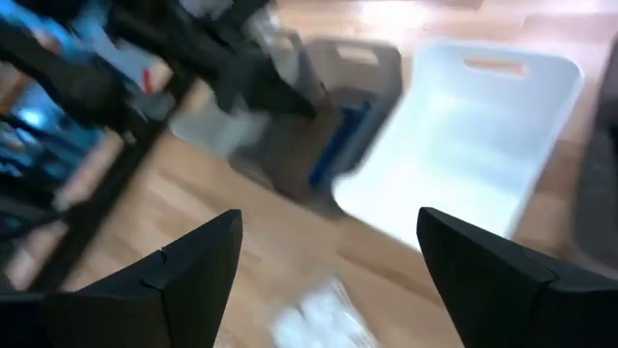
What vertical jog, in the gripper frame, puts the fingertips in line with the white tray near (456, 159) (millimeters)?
down by 48 mm
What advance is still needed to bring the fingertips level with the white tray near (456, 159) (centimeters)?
approx. 21.9 cm
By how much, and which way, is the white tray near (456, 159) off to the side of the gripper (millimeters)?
right by 147 mm
